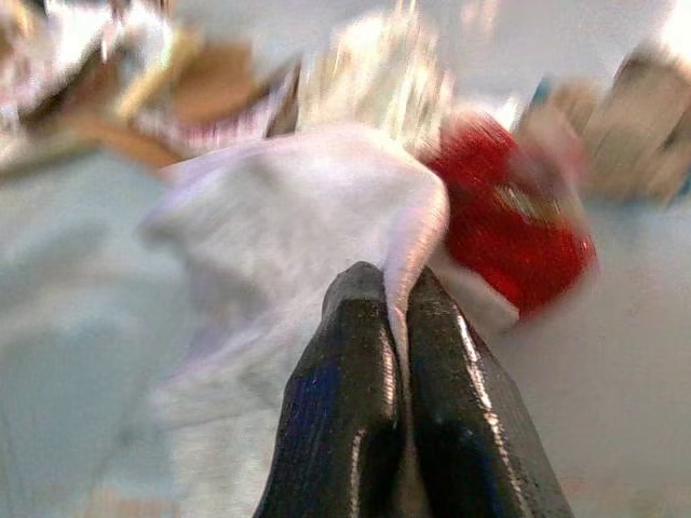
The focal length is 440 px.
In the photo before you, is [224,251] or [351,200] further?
[224,251]

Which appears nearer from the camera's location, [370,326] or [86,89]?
[370,326]

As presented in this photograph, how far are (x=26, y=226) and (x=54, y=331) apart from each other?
0.280ft

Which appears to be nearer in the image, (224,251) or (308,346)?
(308,346)

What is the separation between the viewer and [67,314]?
0.17 metres

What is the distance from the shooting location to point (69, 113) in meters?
0.26

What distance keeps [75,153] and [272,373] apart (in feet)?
0.76

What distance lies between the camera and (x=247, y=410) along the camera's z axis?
0.10 meters

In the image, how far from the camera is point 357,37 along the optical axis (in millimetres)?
242

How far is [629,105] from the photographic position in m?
0.17

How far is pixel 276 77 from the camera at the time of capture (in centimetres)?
26.4

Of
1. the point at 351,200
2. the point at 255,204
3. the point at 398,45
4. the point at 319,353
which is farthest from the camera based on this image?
the point at 398,45

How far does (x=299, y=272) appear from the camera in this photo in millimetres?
119

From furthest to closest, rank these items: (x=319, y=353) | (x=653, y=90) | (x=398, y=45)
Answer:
1. (x=398, y=45)
2. (x=653, y=90)
3. (x=319, y=353)

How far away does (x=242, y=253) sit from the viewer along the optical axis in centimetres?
13.8

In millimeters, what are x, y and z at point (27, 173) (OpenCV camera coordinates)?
(-183, -46, 253)

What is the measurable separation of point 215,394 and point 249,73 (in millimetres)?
249

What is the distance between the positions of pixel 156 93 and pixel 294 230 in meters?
0.21

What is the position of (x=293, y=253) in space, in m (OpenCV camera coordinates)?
(-0.015, 0.000, 0.122)

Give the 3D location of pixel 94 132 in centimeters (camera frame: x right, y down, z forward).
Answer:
(-15.0, -7.3, 26.4)

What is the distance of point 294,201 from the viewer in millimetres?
124

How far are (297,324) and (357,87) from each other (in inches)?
5.91
